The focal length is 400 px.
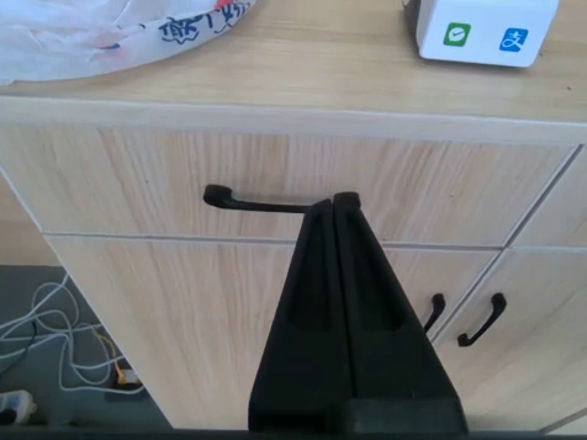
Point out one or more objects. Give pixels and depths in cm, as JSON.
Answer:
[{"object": "white payment box", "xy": [487, 30], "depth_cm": 26.2}]

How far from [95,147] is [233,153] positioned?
0.288 feet

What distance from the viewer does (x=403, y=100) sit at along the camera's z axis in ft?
0.804

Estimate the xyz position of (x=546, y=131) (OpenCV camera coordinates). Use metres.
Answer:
(0.152, -0.053, 0.241)

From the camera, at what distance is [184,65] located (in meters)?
0.271

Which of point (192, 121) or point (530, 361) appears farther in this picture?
point (530, 361)

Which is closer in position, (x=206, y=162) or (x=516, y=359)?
(x=206, y=162)

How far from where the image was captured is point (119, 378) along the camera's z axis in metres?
1.046

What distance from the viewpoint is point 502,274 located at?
0.376 meters

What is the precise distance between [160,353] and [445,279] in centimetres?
35.8

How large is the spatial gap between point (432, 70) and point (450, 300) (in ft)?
0.789

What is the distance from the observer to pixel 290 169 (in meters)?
0.278

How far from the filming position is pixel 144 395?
40.57 inches

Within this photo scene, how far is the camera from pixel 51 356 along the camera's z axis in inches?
42.36

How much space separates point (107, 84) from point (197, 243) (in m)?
0.138

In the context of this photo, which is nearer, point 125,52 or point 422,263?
point 125,52

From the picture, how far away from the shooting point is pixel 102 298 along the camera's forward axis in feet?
1.325

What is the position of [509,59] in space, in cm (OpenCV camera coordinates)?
(14.1, -10.4, 26.4)
